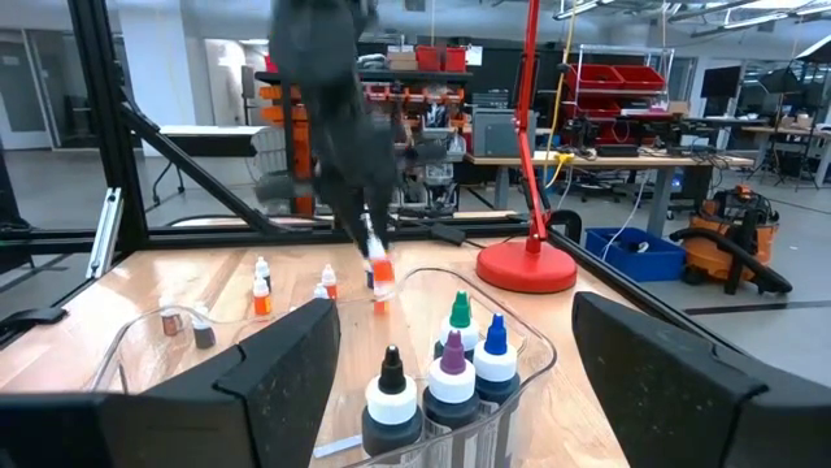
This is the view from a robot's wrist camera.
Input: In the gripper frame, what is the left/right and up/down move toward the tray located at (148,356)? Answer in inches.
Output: left 11.0 inches, down 8.0 inches
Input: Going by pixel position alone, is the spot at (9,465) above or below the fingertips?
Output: below
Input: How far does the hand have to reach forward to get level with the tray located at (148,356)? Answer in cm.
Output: 24.9 centimetres
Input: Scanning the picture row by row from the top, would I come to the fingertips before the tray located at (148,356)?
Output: yes
